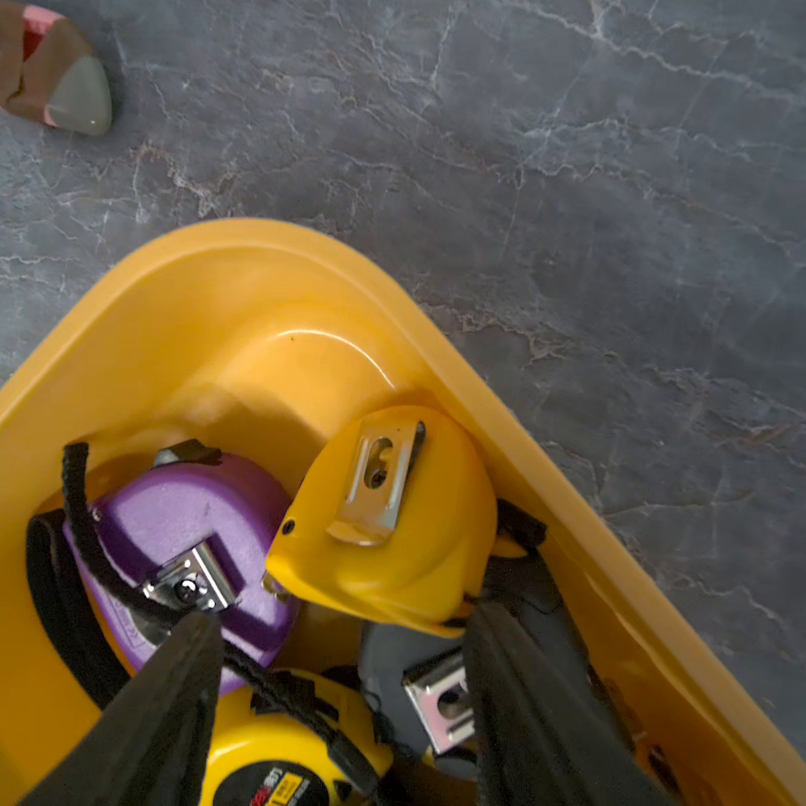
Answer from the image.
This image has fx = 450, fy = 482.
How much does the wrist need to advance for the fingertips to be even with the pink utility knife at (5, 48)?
roughly 12.7 cm
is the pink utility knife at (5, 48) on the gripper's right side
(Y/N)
N
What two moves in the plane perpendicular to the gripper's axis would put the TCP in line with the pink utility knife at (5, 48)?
left by 12.0 cm and up by 11.7 cm
